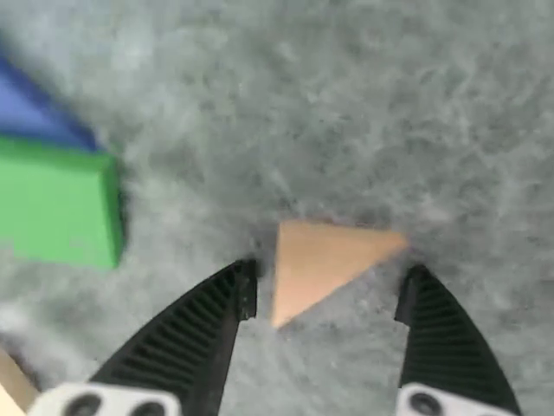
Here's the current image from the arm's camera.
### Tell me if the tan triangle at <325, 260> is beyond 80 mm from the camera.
yes

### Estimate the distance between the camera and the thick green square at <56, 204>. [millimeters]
102 mm

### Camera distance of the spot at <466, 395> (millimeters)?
77 mm

